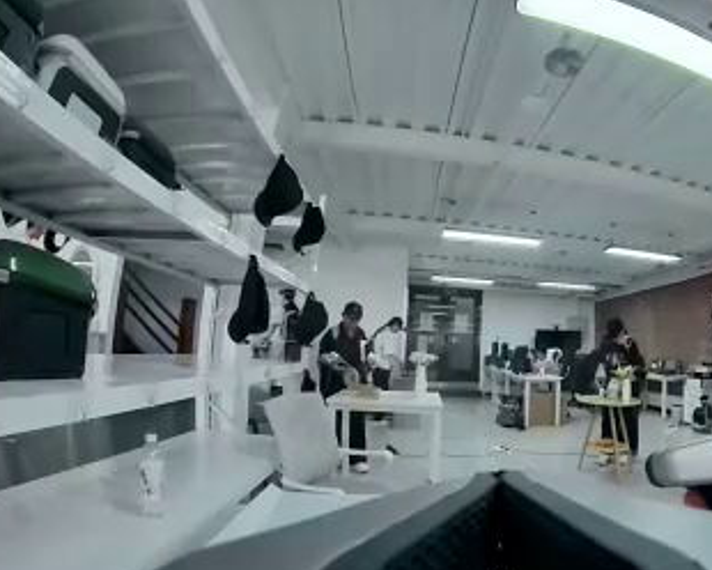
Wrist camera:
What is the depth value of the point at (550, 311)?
467 centimeters.

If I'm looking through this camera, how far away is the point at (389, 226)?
483 centimeters.

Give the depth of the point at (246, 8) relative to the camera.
177 centimeters.

